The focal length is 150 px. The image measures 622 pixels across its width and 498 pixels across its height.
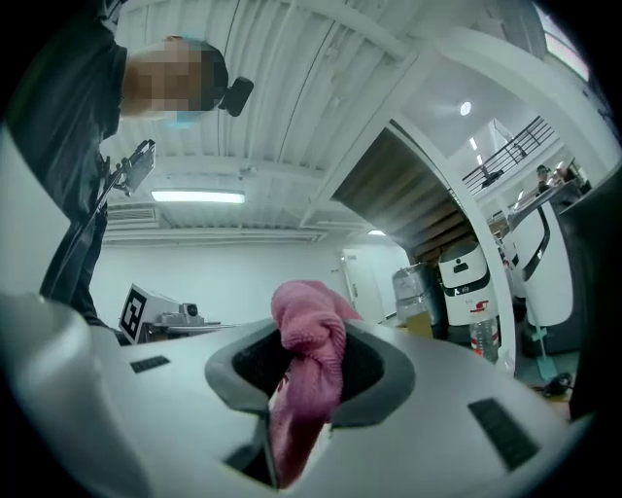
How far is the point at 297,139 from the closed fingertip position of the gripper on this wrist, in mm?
1948

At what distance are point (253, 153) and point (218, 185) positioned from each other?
29.37 inches

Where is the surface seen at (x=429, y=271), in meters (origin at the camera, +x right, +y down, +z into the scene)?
(1.737, 0.355, 1.741)

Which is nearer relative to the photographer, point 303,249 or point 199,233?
point 199,233

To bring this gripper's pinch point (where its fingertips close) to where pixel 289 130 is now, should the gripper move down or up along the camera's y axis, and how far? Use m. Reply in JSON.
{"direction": "up", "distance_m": 1.357}

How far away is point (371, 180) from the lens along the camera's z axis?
193.9 centimetres

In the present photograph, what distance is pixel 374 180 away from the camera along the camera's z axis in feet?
6.32

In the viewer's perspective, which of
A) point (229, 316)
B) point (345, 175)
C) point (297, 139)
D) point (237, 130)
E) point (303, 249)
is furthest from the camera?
point (303, 249)

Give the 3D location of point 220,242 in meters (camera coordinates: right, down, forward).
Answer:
(-1.728, -0.088, 2.651)

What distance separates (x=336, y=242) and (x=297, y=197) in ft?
5.76

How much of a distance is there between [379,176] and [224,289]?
3130 mm

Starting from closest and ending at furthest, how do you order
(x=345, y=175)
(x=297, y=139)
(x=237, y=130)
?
1. (x=237, y=130)
2. (x=297, y=139)
3. (x=345, y=175)

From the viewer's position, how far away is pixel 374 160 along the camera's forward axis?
1.69 meters

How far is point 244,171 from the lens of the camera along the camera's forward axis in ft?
4.58

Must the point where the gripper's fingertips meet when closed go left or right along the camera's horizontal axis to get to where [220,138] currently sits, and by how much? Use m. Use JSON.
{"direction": "left", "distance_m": 0.968}

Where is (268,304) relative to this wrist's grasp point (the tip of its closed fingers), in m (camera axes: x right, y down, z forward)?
(-0.721, 1.026, 2.482)

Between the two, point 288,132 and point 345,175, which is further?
point 345,175

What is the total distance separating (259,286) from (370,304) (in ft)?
8.81

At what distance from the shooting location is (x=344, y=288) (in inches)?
131.22

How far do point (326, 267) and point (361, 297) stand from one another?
114.2 cm

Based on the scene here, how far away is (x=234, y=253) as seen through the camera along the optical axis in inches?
107.80

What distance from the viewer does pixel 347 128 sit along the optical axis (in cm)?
138.9

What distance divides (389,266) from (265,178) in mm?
4049

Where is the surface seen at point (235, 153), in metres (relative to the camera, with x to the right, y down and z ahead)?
(-0.877, -1.145, 1.507)

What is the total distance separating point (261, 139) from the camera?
143.0 cm

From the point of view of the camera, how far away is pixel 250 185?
2.03 metres

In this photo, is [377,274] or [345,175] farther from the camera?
[377,274]
